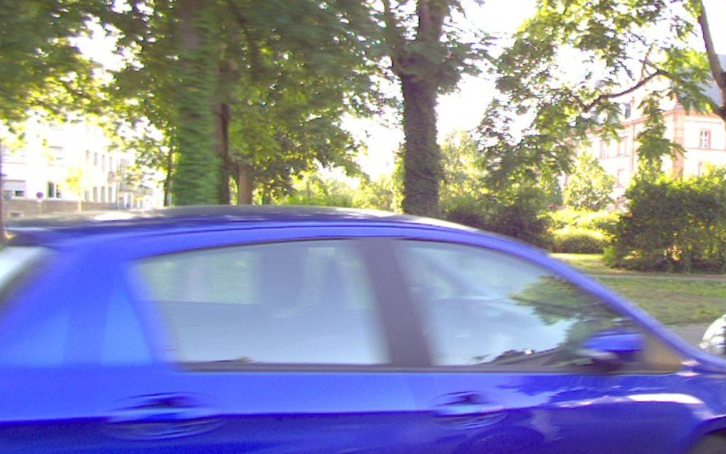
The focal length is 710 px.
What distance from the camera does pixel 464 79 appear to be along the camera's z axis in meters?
14.1

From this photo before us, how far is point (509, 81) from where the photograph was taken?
20.1 metres

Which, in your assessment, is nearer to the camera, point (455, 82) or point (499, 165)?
point (455, 82)

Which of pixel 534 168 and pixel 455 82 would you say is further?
pixel 534 168

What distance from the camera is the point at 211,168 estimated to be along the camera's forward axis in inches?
327

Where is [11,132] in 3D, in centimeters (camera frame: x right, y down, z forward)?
(-1714, -451, 3880)

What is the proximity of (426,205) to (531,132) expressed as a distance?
7.10 metres

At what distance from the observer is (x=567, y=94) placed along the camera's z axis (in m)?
21.7

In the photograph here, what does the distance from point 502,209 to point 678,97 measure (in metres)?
6.59

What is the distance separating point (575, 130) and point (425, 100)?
6932 millimetres

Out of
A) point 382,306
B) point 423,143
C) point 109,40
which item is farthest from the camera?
point 423,143

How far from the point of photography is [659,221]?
60.7 ft

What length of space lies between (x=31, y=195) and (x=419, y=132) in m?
65.6

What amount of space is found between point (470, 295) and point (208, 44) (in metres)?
5.26

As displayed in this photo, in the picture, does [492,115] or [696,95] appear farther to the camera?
[492,115]

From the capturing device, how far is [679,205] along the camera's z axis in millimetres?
18218

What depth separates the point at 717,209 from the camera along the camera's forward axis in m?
17.5

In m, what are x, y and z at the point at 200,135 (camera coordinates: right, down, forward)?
(-1.71, -0.96, 8.12)

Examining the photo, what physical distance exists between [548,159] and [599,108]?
7.09 ft

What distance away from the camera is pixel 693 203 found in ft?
58.4

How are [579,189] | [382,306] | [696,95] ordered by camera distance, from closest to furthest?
[382,306]
[696,95]
[579,189]

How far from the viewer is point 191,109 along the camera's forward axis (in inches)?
317

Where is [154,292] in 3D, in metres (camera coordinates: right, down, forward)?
(-0.58, 0.18, 2.15)
